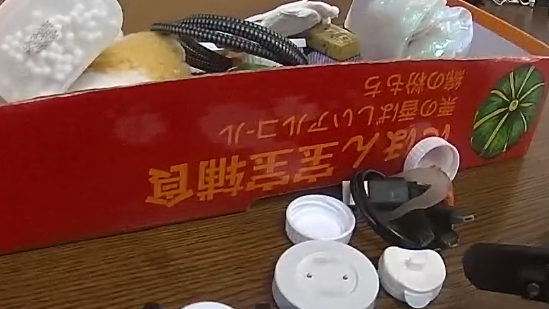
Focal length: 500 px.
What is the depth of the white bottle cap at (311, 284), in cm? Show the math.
Real size: about 4.0 cm
Opposite edges: (273, 279), (378, 293)
Size in the image = sqrt((378 - 273)^2 + (293 - 279)^2) = 106 px
Distance = focal length * real size / size in the image = 500 * 4.0 / 106 = 18.9 cm
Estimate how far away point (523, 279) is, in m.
0.15
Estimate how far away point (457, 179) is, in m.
0.25
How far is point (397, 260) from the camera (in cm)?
18.7
